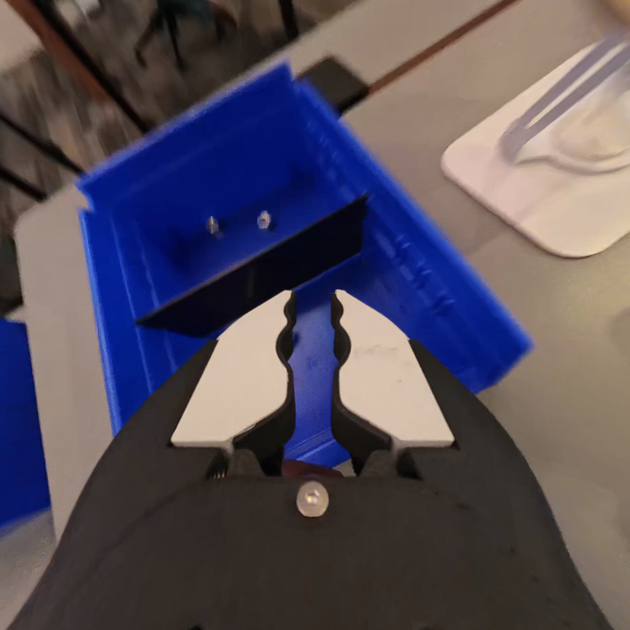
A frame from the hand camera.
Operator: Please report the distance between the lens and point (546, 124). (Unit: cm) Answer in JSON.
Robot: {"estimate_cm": 20.9}
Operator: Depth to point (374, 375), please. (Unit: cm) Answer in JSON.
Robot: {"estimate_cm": 7.9}
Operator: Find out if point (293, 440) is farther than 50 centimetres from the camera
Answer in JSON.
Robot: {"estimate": false}
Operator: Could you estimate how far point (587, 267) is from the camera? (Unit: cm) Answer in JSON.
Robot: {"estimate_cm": 22.0}
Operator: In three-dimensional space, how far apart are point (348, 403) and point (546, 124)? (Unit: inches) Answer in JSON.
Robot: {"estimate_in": 11.1}
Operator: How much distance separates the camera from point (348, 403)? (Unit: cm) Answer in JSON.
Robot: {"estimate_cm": 7.1}
